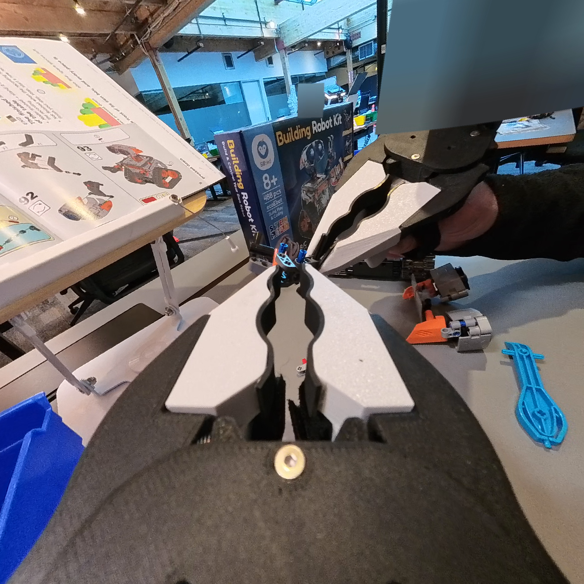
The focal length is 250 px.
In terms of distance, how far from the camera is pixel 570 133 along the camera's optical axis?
1122mm

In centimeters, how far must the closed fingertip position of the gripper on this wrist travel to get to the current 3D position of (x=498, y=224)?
22.0

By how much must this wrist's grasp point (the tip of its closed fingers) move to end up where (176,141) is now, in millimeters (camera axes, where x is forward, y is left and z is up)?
(199, 165, 200)

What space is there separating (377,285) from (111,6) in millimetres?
7286

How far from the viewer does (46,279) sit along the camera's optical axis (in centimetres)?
18.9

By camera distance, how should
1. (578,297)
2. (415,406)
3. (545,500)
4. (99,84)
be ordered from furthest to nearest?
(99,84) > (578,297) > (545,500) > (415,406)

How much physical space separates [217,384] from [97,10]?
7.386 m

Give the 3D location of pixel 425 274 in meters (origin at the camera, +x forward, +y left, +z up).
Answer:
(0.324, -0.177, 0.023)

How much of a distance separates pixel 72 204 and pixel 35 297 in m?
0.089

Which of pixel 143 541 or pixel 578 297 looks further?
pixel 578 297

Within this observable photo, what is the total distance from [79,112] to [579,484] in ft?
1.858

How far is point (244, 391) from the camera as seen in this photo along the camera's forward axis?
0.067m

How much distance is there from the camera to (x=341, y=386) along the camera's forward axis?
0.068 metres

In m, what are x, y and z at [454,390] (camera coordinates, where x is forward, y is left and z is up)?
(0.067, -0.045, -0.027)

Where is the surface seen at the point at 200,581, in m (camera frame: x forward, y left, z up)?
(0.036, 0.013, -0.043)

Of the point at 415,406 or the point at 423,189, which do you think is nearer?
the point at 415,406

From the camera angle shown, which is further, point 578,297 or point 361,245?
point 578,297

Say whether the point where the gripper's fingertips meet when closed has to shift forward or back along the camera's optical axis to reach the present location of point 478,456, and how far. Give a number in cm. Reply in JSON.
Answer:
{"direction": "back", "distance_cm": 9.8}

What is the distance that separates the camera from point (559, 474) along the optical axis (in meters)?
0.159

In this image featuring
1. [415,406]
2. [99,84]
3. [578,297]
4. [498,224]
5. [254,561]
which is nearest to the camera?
[254,561]

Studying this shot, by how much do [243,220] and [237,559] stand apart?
41.1 centimetres

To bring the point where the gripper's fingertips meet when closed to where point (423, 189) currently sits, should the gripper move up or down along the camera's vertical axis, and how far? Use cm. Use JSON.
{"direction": "up", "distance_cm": 5.6}

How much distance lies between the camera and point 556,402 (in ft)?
0.631

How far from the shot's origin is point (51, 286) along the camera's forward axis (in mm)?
197

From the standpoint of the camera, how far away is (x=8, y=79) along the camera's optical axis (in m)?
0.267

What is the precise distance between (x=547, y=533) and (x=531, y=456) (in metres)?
0.043

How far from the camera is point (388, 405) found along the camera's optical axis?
0.063 m
